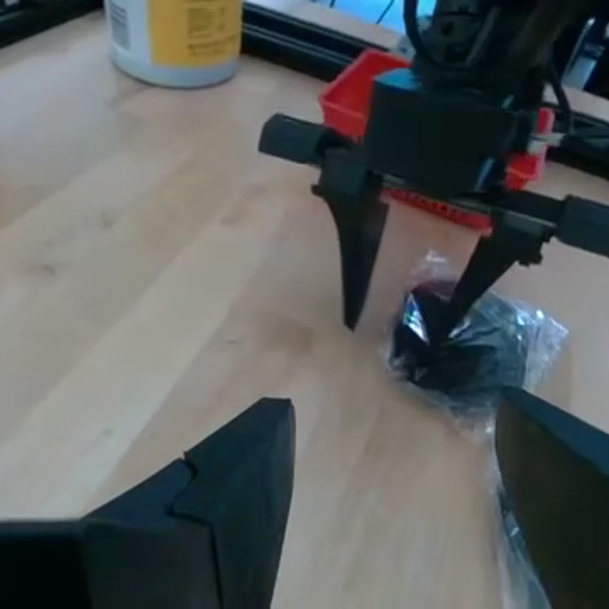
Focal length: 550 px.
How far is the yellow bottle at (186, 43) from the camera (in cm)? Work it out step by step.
Real size ≈ 10.1 cm
Edges: (112, 43), (239, 43)
Size in the image = 239 − 112 = 127 px
Depth = focal length × real size / size in the image = 550 × 10.1 / 127 = 43.7 cm
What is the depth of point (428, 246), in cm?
36.5
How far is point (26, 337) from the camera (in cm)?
26.4
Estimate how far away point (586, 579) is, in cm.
7.4
